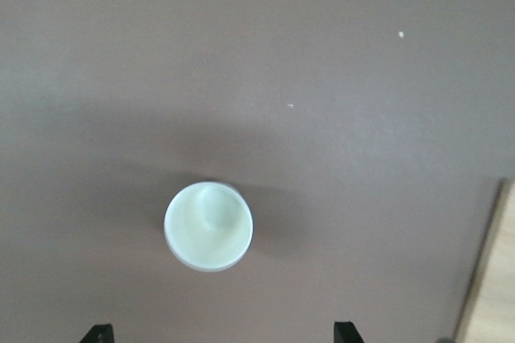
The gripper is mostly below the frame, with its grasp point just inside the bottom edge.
Prompt: Given the gripper's current pointing direction, how far ahead of the fingertips is the cutting board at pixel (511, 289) (centimetres)?
Response: 20.6

Prompt: Side of the cutting board with respect to the end effector: left or right?
Response: right

